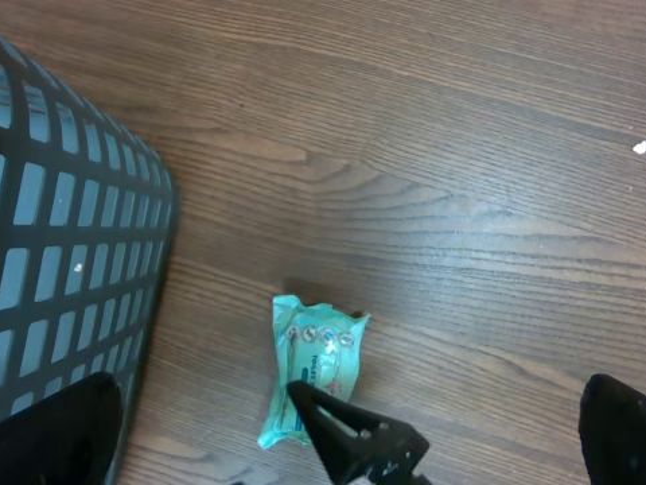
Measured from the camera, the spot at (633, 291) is 14.3 inches away.
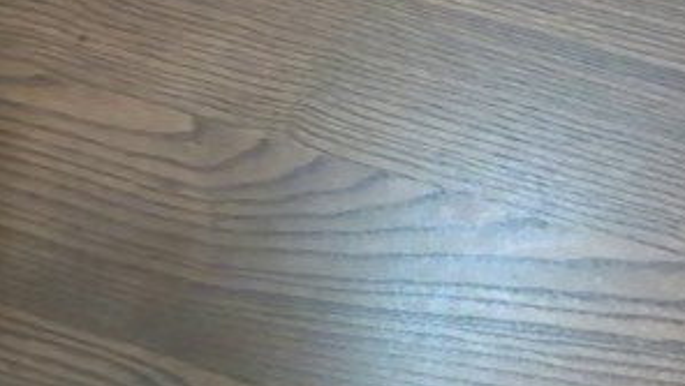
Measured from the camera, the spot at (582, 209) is 15.7 inches away.
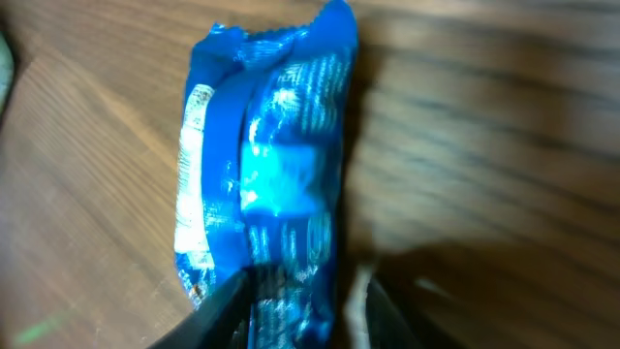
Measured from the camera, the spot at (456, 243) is 3.2 inches away.
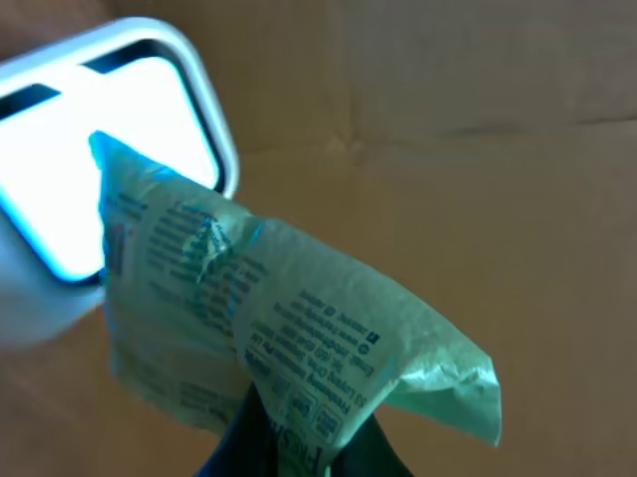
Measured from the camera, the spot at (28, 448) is 8.0 inches away.
